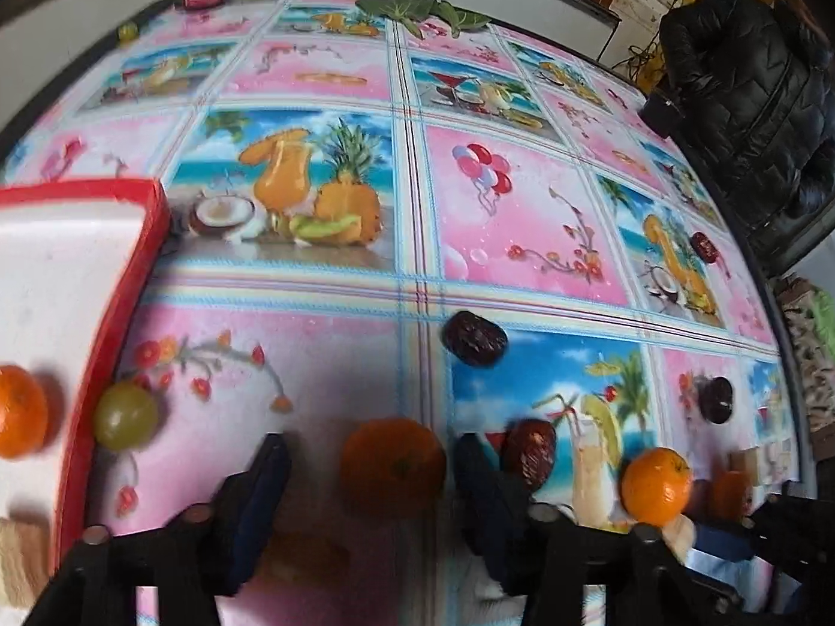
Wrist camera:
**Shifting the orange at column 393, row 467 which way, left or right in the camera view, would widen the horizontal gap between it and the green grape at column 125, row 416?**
right

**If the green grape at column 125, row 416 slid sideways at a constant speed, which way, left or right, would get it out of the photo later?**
right

